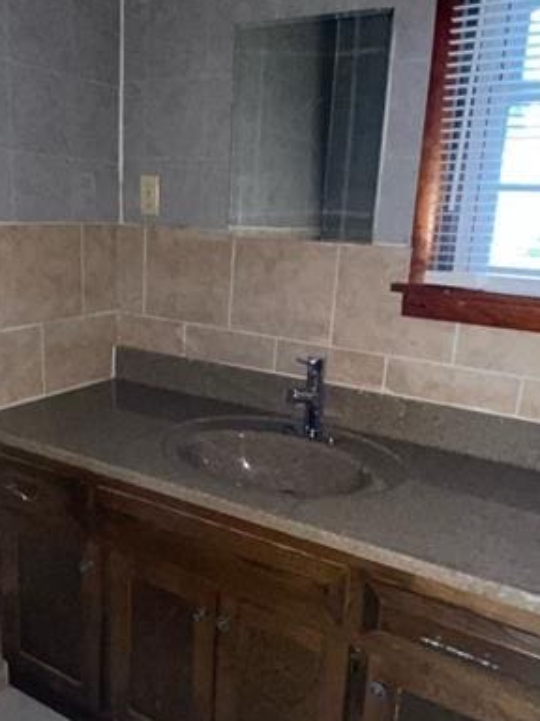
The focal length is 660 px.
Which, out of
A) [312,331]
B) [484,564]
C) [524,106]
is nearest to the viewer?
[484,564]

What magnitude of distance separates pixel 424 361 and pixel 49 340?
1012mm

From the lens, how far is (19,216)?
1678mm

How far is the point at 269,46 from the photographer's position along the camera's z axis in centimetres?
174

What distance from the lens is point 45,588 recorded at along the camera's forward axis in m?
1.66

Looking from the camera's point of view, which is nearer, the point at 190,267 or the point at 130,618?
the point at 130,618

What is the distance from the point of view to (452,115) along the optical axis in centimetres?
153

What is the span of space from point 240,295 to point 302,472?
51 cm

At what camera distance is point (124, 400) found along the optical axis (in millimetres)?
1869

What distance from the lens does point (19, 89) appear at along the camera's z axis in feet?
5.35

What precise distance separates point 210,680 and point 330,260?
104 centimetres

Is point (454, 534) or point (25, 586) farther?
point (25, 586)

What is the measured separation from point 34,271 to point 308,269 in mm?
729

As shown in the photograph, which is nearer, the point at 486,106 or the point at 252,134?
the point at 486,106

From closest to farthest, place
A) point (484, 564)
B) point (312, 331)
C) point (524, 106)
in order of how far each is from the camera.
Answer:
1. point (484, 564)
2. point (524, 106)
3. point (312, 331)

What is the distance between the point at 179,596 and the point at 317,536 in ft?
1.36

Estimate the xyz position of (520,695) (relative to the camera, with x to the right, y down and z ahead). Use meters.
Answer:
(0.41, 0.56, 1.10)

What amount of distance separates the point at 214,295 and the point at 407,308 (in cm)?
56

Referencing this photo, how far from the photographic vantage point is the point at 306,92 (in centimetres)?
172

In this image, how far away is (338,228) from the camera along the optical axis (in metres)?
1.71

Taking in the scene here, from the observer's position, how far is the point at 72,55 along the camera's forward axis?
1.76 meters

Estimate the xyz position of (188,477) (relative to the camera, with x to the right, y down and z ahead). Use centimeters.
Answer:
(-17, 25, 137)

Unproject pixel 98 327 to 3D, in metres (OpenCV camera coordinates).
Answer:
(-0.53, -0.10, 1.98)
